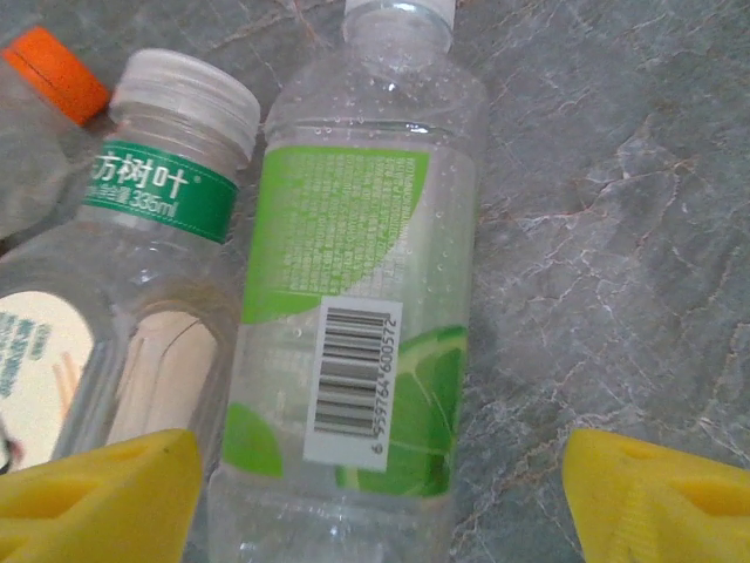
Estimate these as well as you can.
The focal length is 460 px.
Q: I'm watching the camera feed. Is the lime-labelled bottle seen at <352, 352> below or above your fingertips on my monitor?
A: Above
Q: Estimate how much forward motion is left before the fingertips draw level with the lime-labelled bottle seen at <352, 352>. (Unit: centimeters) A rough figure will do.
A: 1 centimetre
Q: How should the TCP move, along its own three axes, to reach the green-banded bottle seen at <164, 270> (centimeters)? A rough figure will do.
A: 6 centimetres to the left, 2 centimetres up, 4 centimetres forward
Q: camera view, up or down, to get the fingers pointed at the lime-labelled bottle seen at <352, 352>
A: Up
